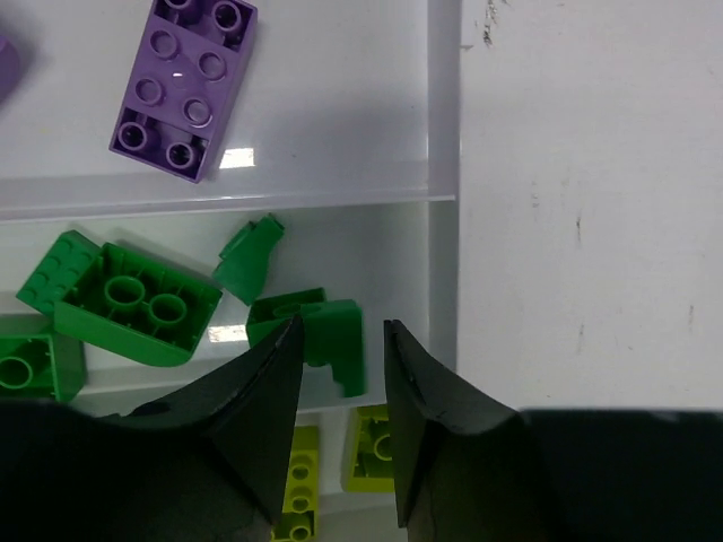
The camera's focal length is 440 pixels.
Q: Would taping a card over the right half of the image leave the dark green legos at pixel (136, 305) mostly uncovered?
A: Yes.
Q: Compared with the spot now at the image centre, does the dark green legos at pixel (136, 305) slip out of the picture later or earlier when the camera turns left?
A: Later.
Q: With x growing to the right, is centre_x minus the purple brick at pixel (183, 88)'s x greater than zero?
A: Yes.
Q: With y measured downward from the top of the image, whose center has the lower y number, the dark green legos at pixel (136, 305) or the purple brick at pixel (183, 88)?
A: The purple brick.
